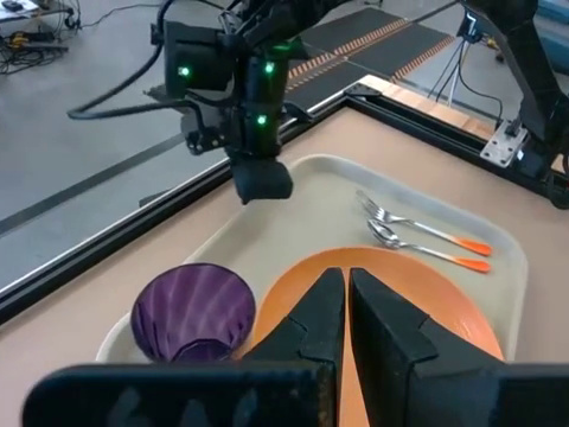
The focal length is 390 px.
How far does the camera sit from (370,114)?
84.9cm

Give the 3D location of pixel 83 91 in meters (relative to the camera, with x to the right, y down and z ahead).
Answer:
(-1.196, -0.727, 2.377)

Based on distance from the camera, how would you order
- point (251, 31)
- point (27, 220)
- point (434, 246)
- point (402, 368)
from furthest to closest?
1. point (27, 220)
2. point (434, 246)
3. point (251, 31)
4. point (402, 368)

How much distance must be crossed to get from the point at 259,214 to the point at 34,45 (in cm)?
288.2

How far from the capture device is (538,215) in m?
0.658

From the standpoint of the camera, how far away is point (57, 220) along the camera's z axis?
63.93 inches

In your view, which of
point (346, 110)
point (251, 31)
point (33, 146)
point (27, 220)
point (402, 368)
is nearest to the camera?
point (402, 368)

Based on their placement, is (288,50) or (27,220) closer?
(288,50)

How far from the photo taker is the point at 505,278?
1.759 feet

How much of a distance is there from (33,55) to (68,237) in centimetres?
174.5

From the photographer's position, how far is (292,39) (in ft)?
1.274

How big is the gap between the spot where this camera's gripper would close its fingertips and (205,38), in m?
0.363

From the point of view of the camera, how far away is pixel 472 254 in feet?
1.836

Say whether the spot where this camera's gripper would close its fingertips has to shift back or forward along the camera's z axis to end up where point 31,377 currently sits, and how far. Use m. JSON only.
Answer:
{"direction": "forward", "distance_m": 0.268}

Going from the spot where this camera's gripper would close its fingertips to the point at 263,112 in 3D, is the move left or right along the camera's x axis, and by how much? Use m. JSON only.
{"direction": "left", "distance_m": 0.040}

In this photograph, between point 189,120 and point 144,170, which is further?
point 144,170

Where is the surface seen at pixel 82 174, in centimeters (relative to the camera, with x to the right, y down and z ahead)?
(-93.2, -17.8, 184.2)

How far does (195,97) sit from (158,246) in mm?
197

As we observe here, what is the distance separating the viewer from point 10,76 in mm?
2398

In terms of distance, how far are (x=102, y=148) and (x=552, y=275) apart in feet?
6.583

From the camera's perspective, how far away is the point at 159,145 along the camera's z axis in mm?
2091

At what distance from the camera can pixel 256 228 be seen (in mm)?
546

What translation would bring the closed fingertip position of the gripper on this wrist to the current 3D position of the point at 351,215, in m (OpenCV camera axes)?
(0.087, -0.017, 0.485)

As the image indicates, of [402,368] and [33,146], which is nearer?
[402,368]

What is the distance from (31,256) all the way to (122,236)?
4.048ft

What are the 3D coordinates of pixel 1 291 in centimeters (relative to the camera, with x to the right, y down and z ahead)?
(-29.6, 8.2, 42.0)

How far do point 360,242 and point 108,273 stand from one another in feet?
1.084
